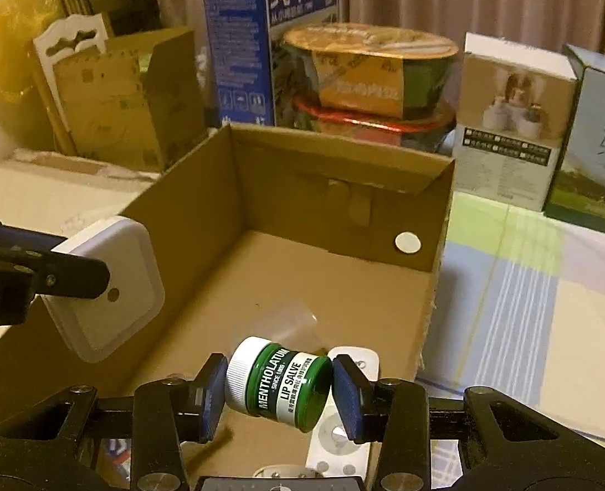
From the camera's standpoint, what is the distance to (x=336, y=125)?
0.479 metres

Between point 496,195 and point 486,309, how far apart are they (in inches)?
7.28

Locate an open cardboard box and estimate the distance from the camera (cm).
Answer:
(337,159), 35.1 cm

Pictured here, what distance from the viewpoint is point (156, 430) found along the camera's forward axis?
71mm

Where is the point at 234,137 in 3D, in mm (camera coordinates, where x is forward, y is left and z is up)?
(381, 64, 103)

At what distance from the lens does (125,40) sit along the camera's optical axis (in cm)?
116.3

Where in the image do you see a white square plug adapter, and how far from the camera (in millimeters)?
(109,291), 192 millimeters

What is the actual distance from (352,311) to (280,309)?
6.4 cm

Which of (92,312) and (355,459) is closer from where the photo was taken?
(92,312)

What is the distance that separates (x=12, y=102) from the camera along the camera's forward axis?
3.808 ft

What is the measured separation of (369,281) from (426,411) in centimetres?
31.3

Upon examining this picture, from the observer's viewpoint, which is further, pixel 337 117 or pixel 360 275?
pixel 337 117

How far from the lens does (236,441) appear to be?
0.273m

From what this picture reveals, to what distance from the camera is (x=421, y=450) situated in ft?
0.215

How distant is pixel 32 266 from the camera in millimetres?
135

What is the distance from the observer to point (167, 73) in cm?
106.7

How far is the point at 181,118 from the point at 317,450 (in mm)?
1154

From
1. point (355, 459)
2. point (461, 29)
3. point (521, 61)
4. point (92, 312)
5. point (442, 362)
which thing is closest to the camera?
point (92, 312)

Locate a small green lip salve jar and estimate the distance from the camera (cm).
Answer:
[281, 388], 12.1 cm

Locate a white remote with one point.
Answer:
[339, 430]

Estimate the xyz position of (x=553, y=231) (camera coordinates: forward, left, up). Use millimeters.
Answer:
(439, -306, 21)
